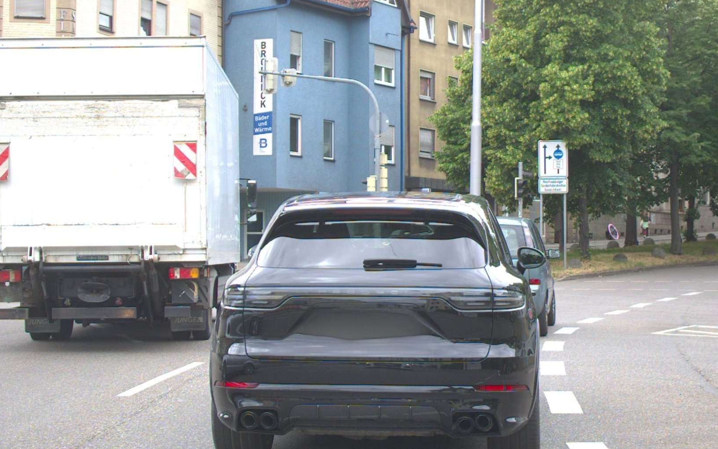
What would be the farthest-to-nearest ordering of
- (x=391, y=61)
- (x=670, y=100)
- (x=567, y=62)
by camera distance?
1. (x=391, y=61)
2. (x=670, y=100)
3. (x=567, y=62)

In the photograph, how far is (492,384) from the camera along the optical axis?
8.07 metres

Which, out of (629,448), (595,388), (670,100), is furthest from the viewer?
(670,100)

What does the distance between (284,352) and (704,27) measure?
1880 inches

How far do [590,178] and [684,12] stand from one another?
304 inches

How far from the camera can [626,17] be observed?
46.5 m

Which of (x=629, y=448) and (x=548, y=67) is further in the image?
(x=548, y=67)

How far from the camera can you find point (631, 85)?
4585 cm

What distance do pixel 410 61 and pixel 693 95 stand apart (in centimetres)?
1629

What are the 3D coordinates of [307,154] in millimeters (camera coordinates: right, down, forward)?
(-2037, -2776, 59918)

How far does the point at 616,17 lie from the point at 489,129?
5485mm

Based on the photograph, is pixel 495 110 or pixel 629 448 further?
pixel 495 110

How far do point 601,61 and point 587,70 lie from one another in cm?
101

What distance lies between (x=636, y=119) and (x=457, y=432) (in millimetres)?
38795

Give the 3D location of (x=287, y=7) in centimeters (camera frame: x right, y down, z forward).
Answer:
(-278, -835, 5873)

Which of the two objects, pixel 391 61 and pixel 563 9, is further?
pixel 391 61

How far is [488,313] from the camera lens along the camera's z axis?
8.23 m

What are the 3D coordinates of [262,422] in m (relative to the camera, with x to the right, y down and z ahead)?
(-0.55, 1.11, 8.55)

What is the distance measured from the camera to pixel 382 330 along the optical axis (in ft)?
26.6

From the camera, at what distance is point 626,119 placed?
152 feet

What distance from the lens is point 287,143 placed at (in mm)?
58717

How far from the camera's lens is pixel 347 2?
6166cm

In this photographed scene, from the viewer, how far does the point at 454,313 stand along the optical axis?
321 inches
